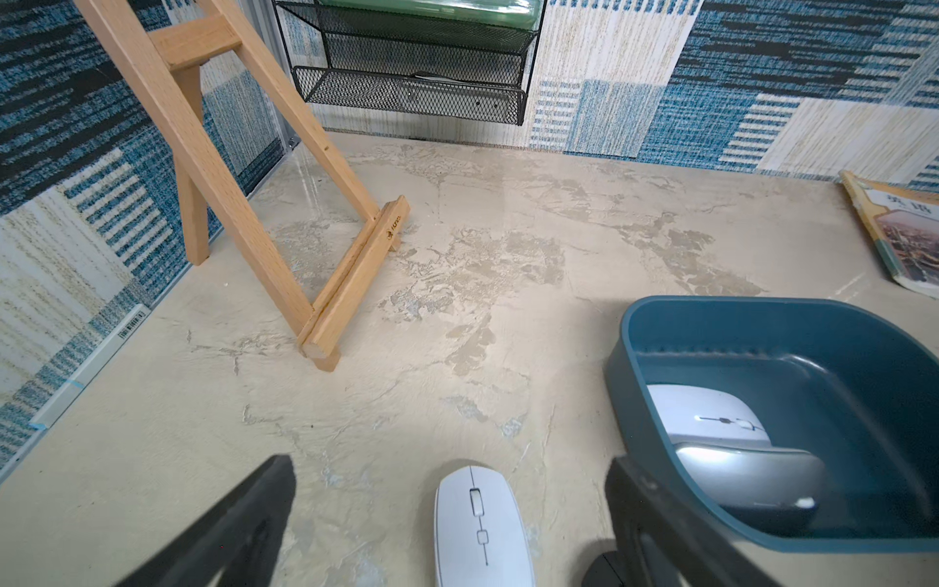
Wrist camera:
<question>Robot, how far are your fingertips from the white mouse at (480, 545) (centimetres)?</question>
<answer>13.3</answer>
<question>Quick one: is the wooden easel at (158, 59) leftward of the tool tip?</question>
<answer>Yes</answer>
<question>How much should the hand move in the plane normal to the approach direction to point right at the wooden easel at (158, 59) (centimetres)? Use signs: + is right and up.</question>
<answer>(-16.8, 11.1)</answer>
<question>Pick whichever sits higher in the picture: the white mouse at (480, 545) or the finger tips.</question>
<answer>The finger tips</answer>
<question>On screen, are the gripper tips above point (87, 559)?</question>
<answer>Yes</answer>
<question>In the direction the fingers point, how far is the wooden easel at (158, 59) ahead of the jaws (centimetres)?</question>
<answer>15.9</answer>
